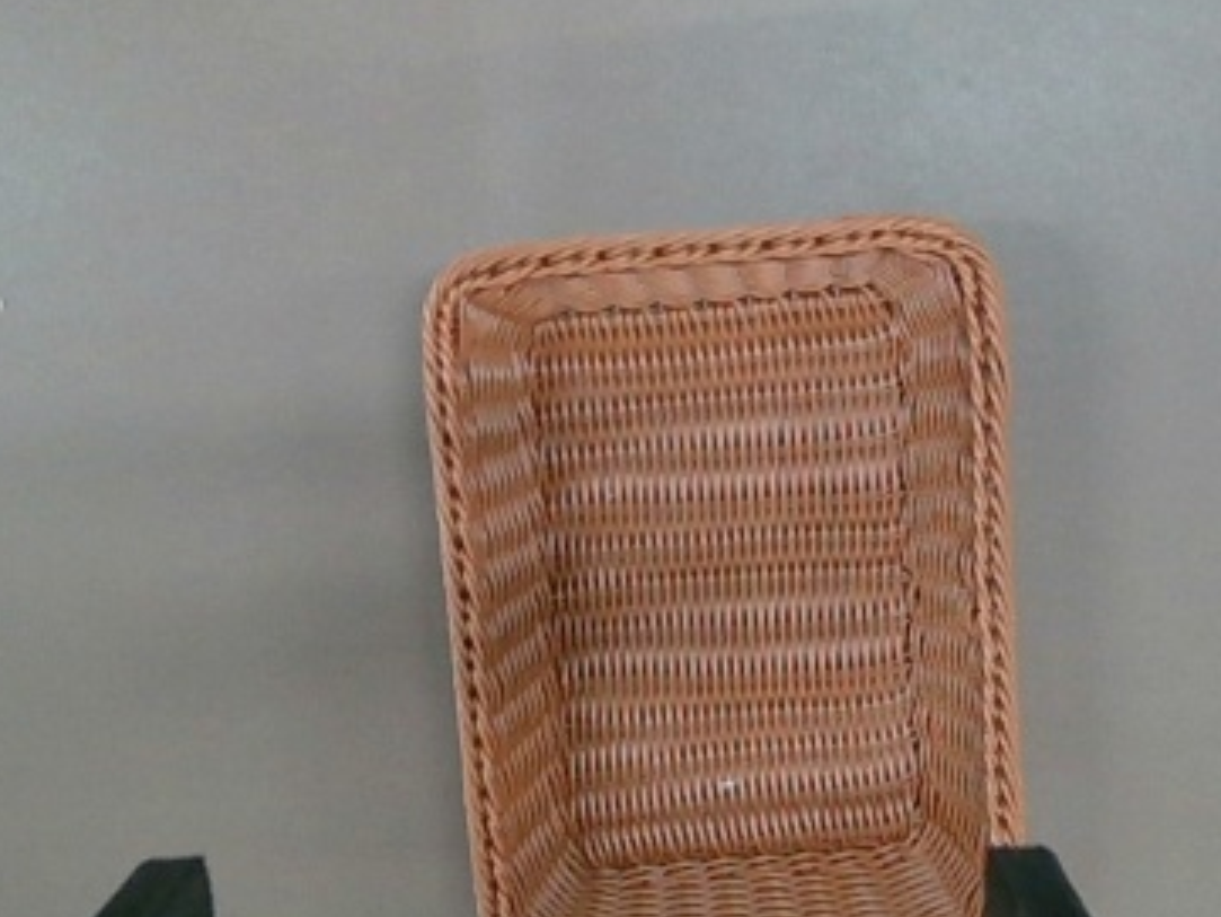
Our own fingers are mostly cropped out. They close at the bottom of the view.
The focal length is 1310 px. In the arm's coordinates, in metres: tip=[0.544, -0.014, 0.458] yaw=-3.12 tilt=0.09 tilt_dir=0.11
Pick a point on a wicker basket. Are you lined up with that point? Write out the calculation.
Wicker basket: pixel (722, 444)
Going straight down, the gripper lands at: (737, 409)
Gap right in the picture: about -0.007 m
Gap up in the picture: about -0.016 m
Picture right, in the arm's axes = (cos(yaw), sin(yaw)) = (cos(-3.12), sin(-3.12)) = (-1.000, -0.022)
Picture up, in the arm's axes = (-sin(yaw), cos(yaw)) = (0.022, -1.000)
Move = gap right * picture right + gap up * picture up = -0.007 * (-1.000, -0.022) + (-0.016) * (0.022, -1.000) = (0.007, 0.016) m
Target = tip + move = (0.544, -0.014) + (0.007, 0.016) = (0.551, 0.002) m
Distance to move = sqrt(0.007^2 + 0.016^2) = 0.017 m
Lined up (within 0.02 m)? 0.017 < 0.02, so yes
